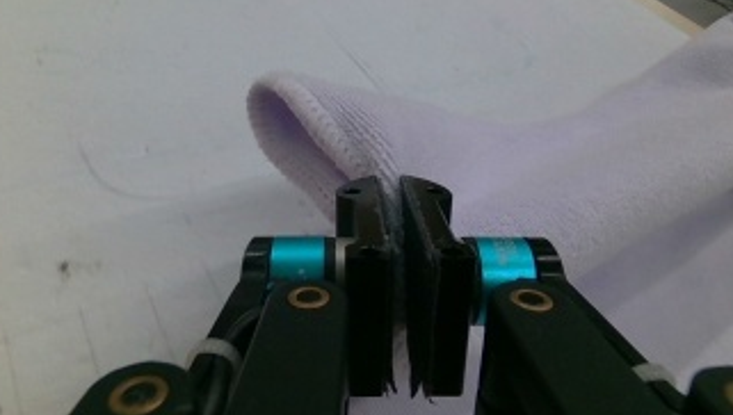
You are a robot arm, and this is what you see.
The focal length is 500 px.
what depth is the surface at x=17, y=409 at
12.2 centimetres
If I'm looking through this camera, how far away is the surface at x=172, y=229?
16.9 centimetres
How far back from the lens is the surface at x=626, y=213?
19.6 centimetres
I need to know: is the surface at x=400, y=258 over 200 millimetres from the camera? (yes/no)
no
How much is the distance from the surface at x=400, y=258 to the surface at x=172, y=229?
10.5 centimetres
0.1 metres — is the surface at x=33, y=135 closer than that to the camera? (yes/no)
no
